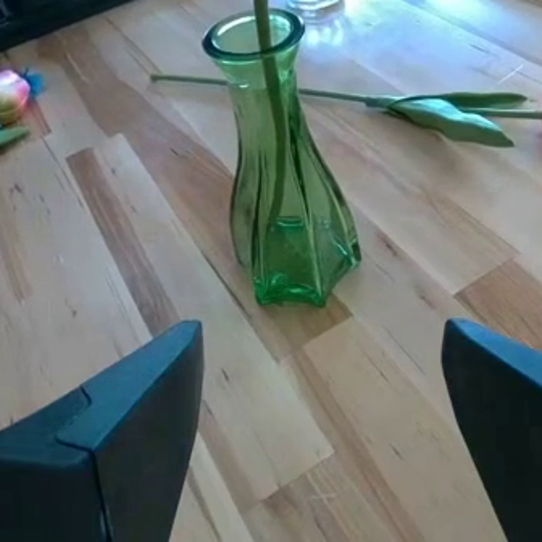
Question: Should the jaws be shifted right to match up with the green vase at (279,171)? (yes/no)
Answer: No.

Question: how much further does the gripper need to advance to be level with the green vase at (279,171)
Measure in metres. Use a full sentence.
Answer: The axial distance from the jaws to the green vase at (279,171) is 0.120 m.

